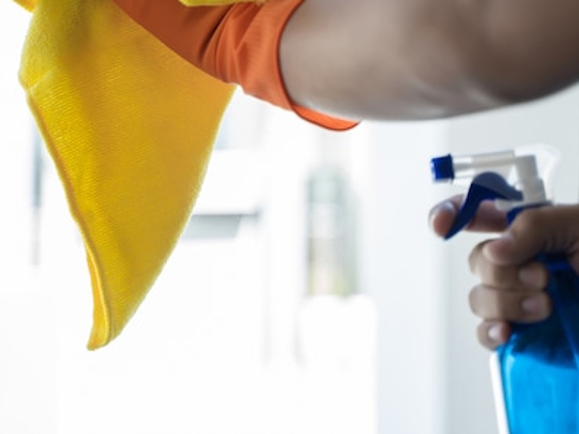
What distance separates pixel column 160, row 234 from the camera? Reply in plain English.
From the viewpoint of this photo, pixel column 160, row 234 is 0.927 meters away.
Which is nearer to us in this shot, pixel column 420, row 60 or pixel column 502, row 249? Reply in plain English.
Depth-wise, of pixel column 420, row 60 and pixel column 502, row 249, the nearer is pixel column 420, row 60.
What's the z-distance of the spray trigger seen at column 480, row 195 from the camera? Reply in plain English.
In camera coordinates, the spray trigger seen at column 480, row 195 has a depth of 0.863 meters.
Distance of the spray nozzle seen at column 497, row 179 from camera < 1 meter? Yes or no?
yes
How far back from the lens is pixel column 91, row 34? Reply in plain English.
The z-distance from the camera to pixel column 91, row 34 is 0.908 meters.
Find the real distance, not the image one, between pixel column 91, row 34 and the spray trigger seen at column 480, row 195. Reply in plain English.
The segment joining pixel column 91, row 34 and the spray trigger seen at column 480, row 195 has a length of 0.269 meters.
